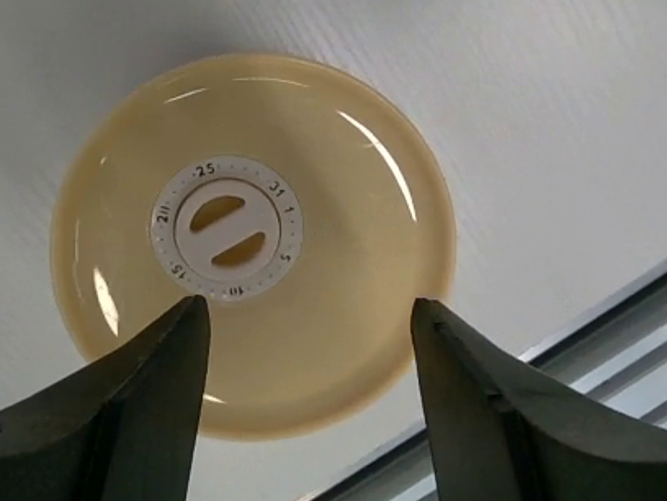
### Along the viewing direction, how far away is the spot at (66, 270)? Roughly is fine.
approx. 17 cm

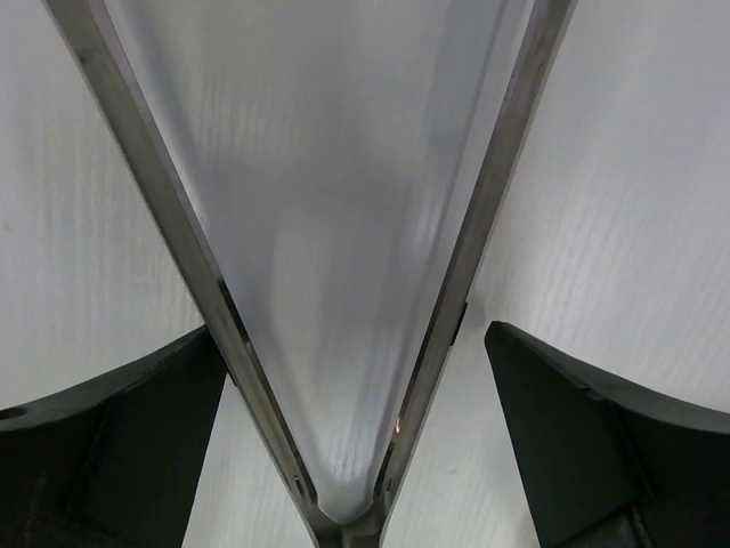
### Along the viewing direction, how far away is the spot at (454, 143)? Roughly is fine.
approx. 13 cm

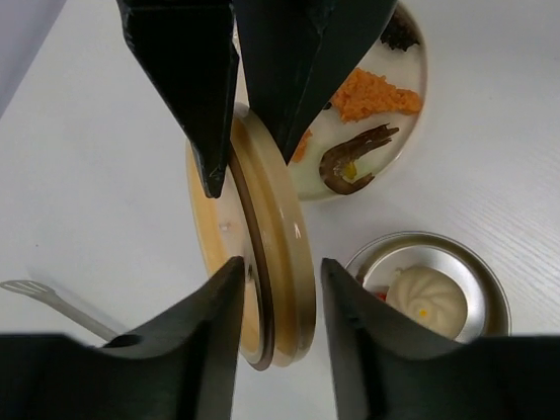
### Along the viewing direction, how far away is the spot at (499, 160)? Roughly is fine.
approx. 30 cm

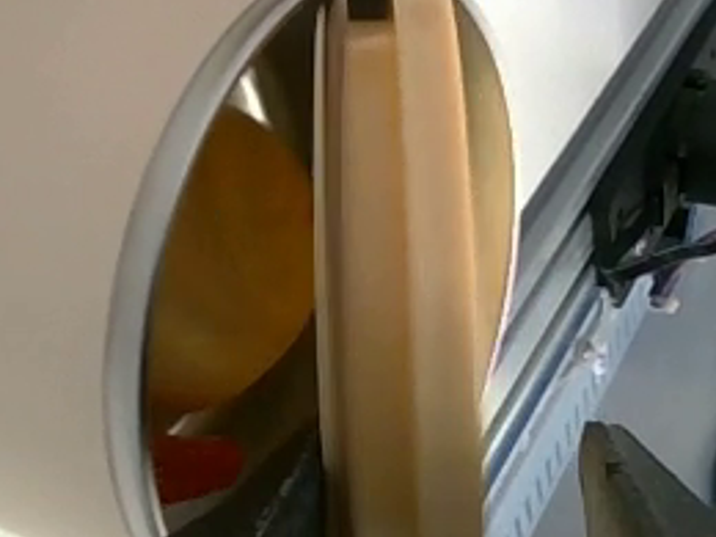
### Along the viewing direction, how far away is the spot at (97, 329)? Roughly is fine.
approx. 14 cm

